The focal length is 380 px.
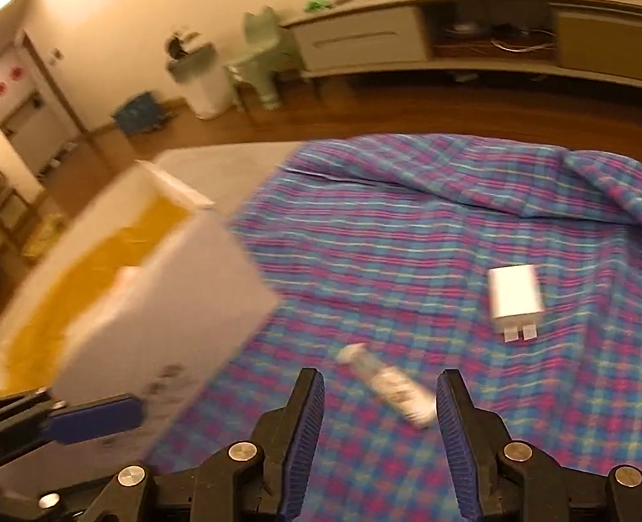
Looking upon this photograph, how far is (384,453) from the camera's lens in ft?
0.689

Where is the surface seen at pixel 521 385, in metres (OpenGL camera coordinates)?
(0.118, -0.074, -0.196)

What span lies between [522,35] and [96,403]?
5.021 ft

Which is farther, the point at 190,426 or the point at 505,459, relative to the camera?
the point at 190,426

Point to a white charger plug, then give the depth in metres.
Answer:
(515, 295), 0.223 metres

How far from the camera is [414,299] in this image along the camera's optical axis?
27.5cm

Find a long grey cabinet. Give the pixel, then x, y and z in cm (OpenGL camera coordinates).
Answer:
(565, 29), at (70.5, 73.2, -82.4)

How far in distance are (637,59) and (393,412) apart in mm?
1248

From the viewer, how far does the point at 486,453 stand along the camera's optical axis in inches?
2.78

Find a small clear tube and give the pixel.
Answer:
(388, 386)

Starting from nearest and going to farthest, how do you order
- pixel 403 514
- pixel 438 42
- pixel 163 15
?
pixel 403 514
pixel 438 42
pixel 163 15

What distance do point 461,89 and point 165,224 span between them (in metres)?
1.354

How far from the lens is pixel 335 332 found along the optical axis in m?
0.286

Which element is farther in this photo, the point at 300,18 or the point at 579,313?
the point at 300,18

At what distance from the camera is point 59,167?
4112 mm

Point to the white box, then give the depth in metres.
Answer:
(163, 307), 0.250 metres

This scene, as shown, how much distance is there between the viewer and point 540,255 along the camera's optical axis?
0.254m

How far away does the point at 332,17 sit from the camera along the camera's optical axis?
1294 mm

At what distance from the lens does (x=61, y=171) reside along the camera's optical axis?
3.943 metres

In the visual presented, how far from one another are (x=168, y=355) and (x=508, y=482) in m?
0.256

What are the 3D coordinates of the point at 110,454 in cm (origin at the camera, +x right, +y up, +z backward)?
(-18.2, -15.4, -25.2)
